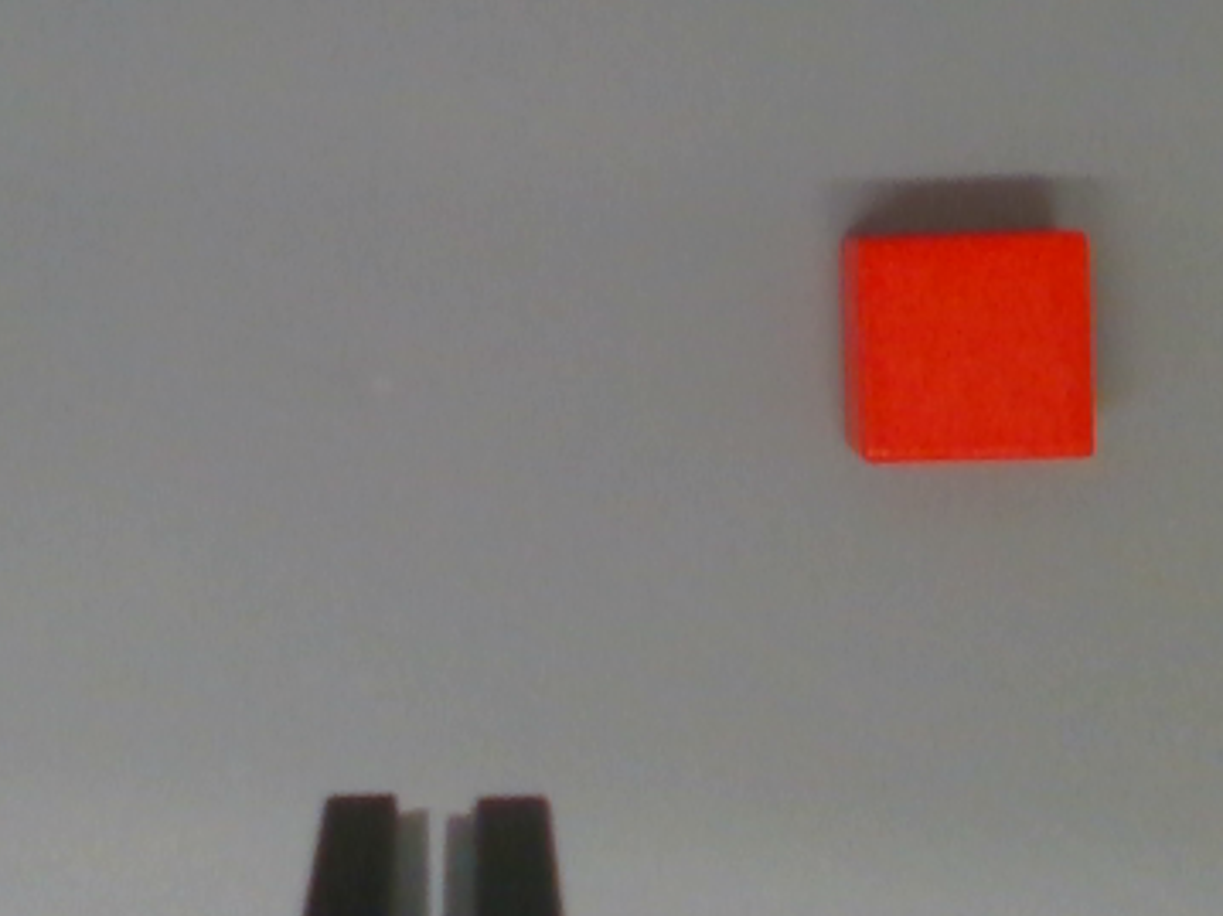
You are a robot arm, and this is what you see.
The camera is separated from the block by 408 mm.
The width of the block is 48 mm.
